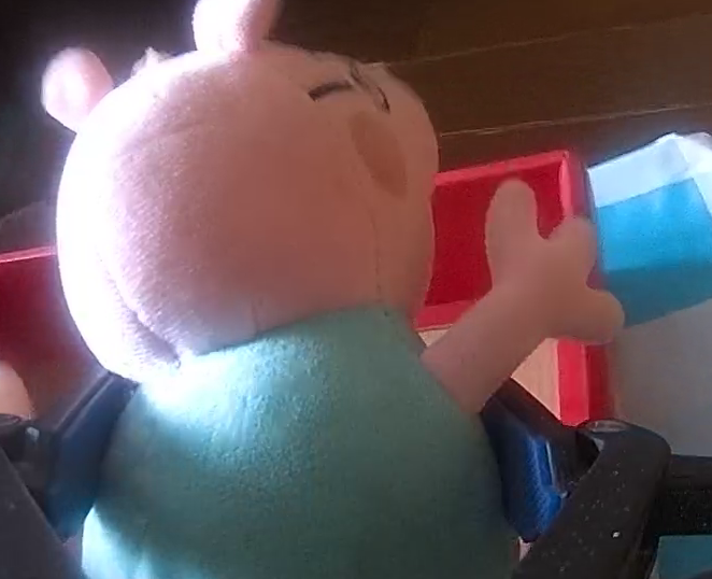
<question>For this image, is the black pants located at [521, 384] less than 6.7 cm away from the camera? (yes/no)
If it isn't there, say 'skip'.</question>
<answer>skip</answer>
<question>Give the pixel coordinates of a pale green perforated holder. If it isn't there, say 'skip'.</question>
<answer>skip</answer>
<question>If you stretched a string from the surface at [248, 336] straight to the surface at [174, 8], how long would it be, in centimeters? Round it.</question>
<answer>103 cm</answer>
